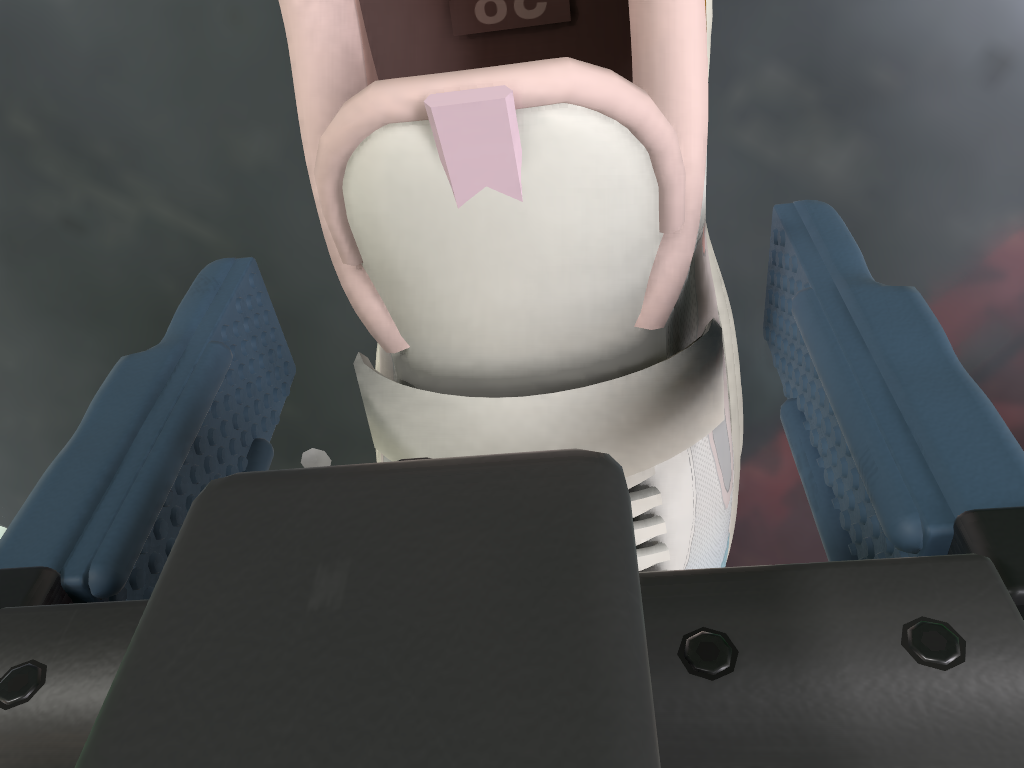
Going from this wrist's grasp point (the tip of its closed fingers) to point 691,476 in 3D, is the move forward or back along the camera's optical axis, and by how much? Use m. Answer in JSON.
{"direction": "forward", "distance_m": 0.025}

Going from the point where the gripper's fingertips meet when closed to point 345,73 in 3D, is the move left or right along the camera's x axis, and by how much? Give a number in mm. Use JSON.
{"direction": "left", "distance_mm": 27}

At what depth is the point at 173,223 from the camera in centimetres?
23.6

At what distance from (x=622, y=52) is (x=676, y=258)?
77 millimetres

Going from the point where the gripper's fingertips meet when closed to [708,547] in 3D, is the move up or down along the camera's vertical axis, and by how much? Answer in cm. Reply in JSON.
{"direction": "down", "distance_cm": 6.0}

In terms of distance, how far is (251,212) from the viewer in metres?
0.234

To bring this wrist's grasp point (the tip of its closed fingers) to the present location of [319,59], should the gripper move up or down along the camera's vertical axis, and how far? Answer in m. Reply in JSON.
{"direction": "up", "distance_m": 0.034}

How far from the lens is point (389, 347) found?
0.137 meters

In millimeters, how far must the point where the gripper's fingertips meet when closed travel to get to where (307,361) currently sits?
115

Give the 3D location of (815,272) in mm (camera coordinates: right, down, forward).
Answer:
(47, -17, 125)

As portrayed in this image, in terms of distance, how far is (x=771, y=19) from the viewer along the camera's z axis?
205 millimetres

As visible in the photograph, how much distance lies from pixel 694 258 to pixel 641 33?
0.048m

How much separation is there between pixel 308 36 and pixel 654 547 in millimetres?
126

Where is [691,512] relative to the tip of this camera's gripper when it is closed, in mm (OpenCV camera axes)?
(42, 48, 33)

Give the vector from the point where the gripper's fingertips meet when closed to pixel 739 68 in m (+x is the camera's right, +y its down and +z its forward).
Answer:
(0.058, -0.064, 0.053)

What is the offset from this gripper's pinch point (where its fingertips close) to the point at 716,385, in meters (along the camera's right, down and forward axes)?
(0.039, 0.018, 0.000)

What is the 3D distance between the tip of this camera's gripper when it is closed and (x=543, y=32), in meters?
0.065

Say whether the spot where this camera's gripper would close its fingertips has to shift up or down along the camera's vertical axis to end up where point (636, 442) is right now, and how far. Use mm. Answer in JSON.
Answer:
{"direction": "down", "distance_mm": 28}

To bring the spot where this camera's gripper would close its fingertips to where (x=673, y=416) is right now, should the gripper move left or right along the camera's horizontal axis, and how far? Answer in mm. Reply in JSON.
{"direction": "right", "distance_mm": 28}

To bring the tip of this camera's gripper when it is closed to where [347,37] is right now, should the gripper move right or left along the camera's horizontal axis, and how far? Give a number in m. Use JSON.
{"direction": "left", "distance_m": 0.027}
